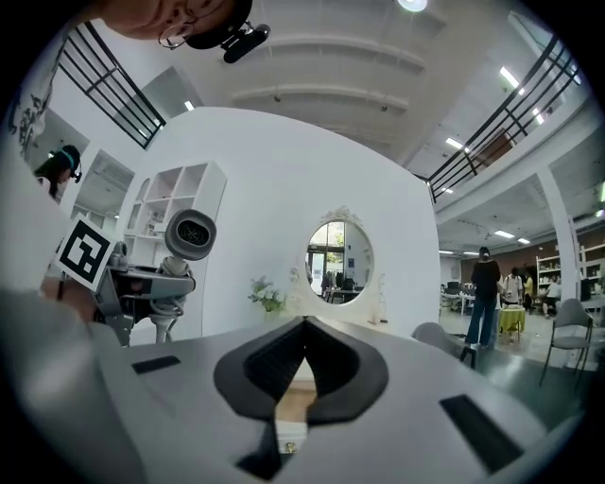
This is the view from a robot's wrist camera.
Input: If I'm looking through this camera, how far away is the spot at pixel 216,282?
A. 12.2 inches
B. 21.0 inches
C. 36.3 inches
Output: C
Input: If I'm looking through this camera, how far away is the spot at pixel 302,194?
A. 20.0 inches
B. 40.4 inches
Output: B
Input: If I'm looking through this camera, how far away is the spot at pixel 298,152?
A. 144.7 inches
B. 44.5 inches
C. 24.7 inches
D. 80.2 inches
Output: B
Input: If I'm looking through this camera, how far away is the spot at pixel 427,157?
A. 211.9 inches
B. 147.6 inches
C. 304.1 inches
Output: B
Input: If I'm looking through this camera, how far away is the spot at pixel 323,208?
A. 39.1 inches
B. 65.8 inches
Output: A
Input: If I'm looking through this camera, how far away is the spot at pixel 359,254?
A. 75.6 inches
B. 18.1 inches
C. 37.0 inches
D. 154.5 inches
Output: C
